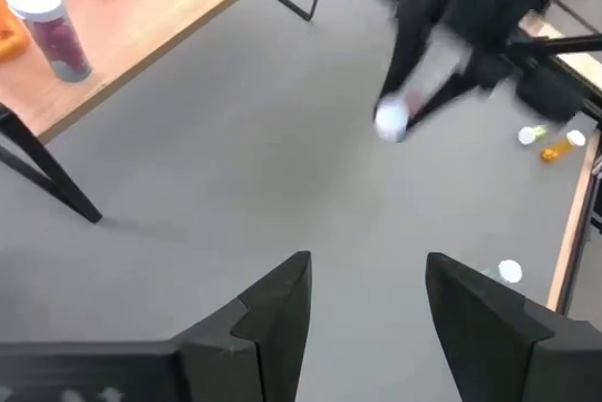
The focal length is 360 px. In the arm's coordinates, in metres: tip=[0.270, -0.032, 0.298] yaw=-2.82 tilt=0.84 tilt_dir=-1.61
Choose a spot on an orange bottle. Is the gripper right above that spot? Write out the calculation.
Orange bottle: at (3, 37)
Spot straight below the gripper: (242, 337)
Error right in the picture ≈ -0.194 m
Error up in the picture ≈ 0.172 m
Picture right, in the arm's axes = (cos(yaw), sin(yaw)) = (cos(-2.82), sin(-2.82)) = (-0.949, -0.316)
Picture up, in the arm's axes = (-sin(yaw), cos(yaw)) = (0.316, -0.949)
Move = error right × picture right + error up × picture up = -0.194 × (-0.949, -0.316) + 0.172 × (0.316, -0.949) = (0.238, -0.102) m
New position = tip + move = (0.270, -0.032) + (0.238, -0.102) = (0.508, -0.134) m
Distance to move = √(0.238² + (-0.102)²) = 0.259 m
Lined up (within 0.02 m)? 0.259 ≥ 0.02, so no
